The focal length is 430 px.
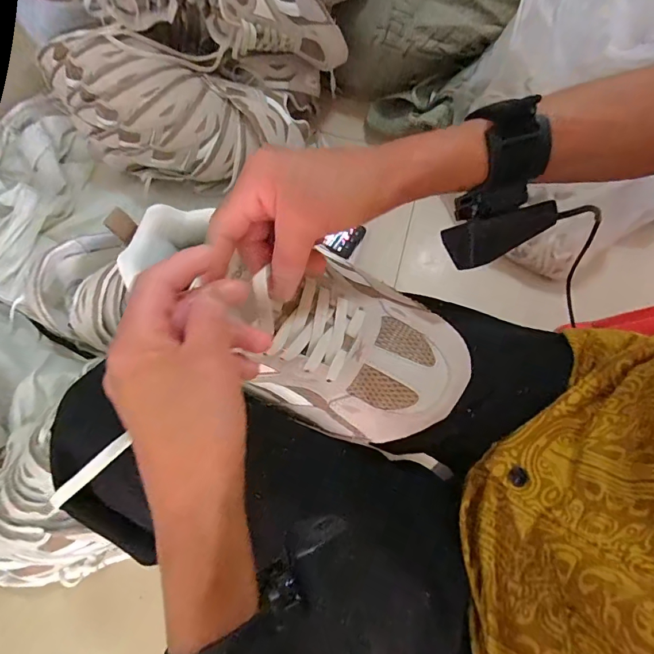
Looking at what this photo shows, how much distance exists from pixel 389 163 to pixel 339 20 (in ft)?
2.00

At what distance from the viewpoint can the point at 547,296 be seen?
0.73m

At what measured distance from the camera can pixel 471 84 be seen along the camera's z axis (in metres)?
0.70

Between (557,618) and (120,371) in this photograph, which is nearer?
(120,371)

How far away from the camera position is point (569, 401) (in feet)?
0.99

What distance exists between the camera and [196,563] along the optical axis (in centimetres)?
16.0

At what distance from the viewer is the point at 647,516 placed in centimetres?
22.6

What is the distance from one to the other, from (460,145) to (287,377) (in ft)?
0.58

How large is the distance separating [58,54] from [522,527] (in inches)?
33.38

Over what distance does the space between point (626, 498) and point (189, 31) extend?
33.56 inches

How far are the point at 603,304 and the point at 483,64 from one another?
0.49 metres

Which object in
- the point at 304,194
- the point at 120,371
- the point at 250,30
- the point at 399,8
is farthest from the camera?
the point at 399,8

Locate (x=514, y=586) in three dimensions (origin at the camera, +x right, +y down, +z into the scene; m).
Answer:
(0.119, 0.164, 0.273)

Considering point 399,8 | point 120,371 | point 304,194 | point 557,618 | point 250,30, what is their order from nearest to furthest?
point 120,371
point 304,194
point 557,618
point 250,30
point 399,8

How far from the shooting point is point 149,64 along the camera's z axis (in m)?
0.63

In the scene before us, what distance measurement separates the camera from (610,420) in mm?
285

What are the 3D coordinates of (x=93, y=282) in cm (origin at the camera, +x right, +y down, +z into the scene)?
(-31.4, -6.0, 58.0)

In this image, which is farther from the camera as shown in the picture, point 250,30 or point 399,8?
point 399,8

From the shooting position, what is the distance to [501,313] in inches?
30.10

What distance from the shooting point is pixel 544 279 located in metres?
0.72

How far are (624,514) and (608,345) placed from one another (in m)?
0.14

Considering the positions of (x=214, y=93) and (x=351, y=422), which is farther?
(x=214, y=93)

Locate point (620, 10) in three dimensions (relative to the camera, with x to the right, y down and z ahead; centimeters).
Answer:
(38.2, -41.2, 56.0)
